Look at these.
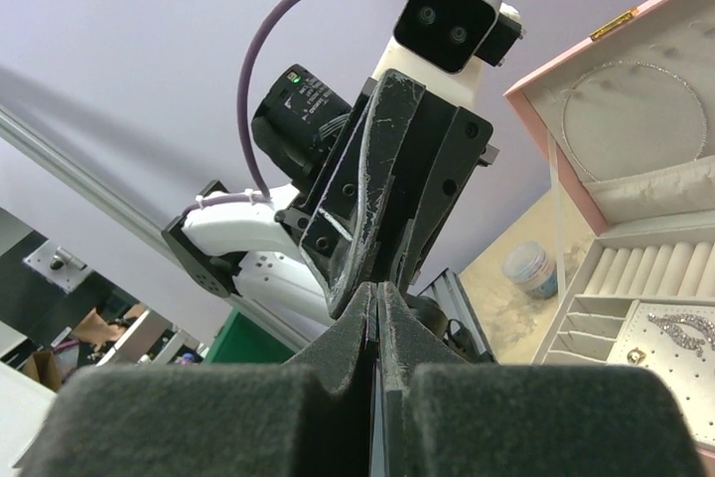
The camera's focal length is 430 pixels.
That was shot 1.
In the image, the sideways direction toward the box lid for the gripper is right.
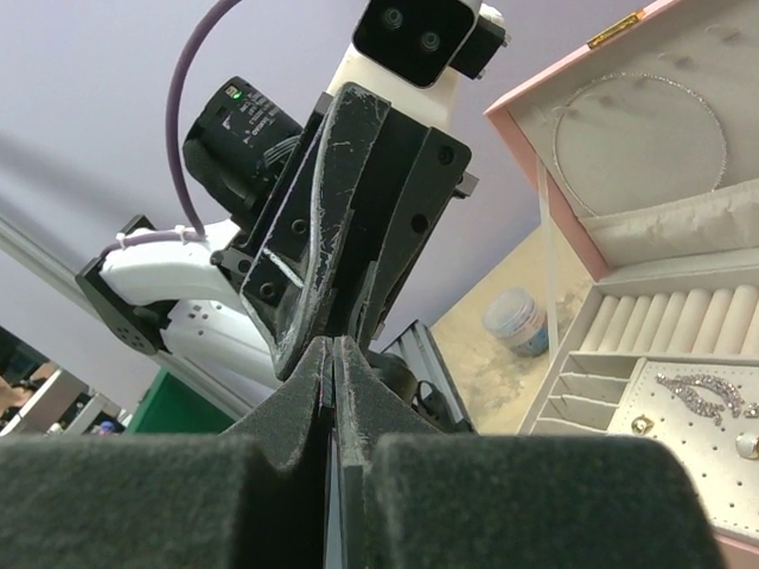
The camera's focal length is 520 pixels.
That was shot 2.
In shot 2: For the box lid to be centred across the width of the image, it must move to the left.
